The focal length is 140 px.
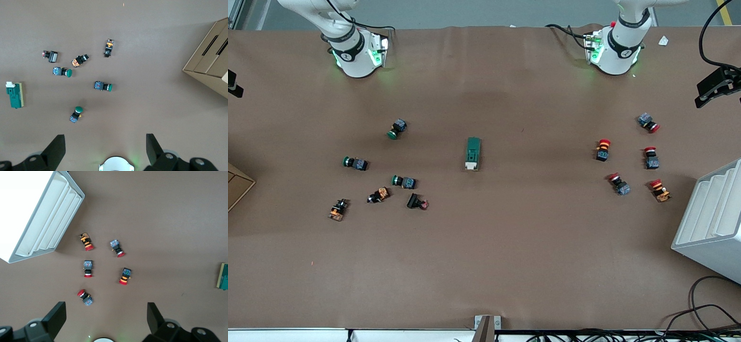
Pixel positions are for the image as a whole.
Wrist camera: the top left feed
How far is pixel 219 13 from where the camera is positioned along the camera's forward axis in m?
0.576

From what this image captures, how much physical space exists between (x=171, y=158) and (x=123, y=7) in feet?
2.037

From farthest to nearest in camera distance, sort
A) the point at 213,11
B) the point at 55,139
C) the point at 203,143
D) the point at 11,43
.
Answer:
the point at 203,143
the point at 11,43
the point at 213,11
the point at 55,139

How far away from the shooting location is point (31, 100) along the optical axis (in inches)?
27.09

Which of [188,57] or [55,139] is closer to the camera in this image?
[55,139]

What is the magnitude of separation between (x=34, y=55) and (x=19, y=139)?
465mm

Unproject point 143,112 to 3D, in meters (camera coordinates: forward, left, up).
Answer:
(0.679, -0.142, -0.128)

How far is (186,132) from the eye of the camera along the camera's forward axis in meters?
0.693

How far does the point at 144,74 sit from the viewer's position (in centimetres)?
64.1

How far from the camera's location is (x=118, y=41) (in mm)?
614

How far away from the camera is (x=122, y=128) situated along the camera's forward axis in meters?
0.702

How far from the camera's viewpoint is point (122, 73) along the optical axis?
0.643 metres

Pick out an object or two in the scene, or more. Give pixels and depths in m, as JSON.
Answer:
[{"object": "cardboard drawer box", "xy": [210, 60], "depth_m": 0.473}]

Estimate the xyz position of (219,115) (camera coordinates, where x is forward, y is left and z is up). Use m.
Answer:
(0.669, -0.514, -0.145)

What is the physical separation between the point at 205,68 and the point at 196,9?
0.923ft

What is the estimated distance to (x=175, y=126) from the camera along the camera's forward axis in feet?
2.258

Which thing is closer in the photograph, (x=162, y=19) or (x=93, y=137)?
(x=162, y=19)

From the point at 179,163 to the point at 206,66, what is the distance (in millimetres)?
480
